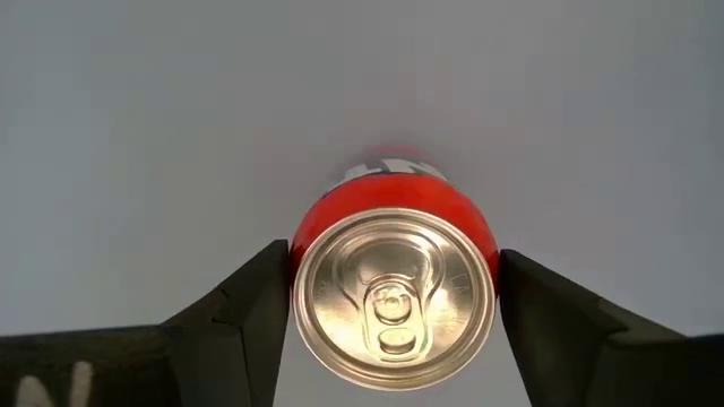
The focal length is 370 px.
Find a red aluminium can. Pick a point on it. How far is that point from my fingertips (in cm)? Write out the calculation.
Where the fingertips would meet: at (401, 268), depth ≈ 10.9 cm
Red aluminium can: at (396, 249), depth ≈ 9.2 cm
Ahead = object depth − fingertip depth = 9.2 − 10.9 = -1.7 cm
Right of the fingertips ≈ -0.3 cm
Down from the fingertips ≈ -0.8 cm
Straight-line distance = √(ahead² + right² + down²) = √((-1.7)² + (-0.3)² + (-0.8)²) = 1.9 cm
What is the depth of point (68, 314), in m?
0.211
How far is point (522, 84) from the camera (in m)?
0.194
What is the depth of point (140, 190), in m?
0.201
